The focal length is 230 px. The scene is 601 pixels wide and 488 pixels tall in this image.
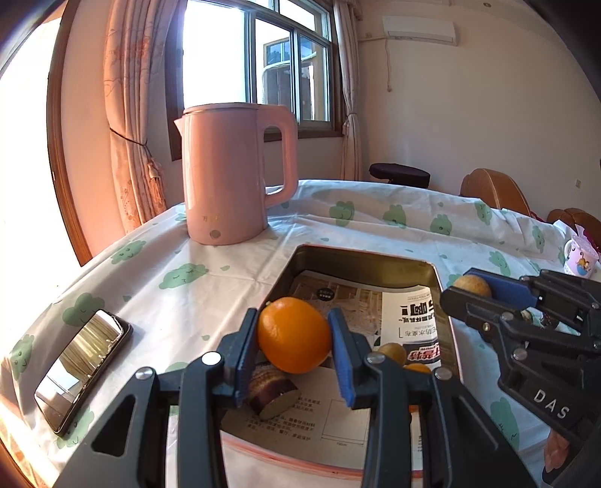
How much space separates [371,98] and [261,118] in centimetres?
243.6

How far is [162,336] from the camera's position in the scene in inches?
7.40

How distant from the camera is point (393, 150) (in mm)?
2150

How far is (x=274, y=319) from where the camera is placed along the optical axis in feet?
0.336

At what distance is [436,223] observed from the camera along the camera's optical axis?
13.97 inches

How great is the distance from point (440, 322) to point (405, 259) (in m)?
0.076

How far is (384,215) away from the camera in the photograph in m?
0.382

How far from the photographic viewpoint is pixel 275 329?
0.100m

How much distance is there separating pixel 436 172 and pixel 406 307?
8.077 feet

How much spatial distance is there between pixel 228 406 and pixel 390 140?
8.737ft

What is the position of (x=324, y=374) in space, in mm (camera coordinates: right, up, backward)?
(24, -91, -162)

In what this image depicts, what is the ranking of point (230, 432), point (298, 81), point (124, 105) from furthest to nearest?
point (298, 81) → point (124, 105) → point (230, 432)

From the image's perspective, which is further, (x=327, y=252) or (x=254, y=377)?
(x=327, y=252)

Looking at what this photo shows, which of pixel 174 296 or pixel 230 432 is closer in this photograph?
pixel 230 432

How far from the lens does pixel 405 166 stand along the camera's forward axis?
2.157 m

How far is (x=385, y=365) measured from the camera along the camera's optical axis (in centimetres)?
7.1

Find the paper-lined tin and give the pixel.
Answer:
(361,263)

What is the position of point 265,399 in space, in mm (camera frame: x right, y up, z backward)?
(-17, -84, -116)
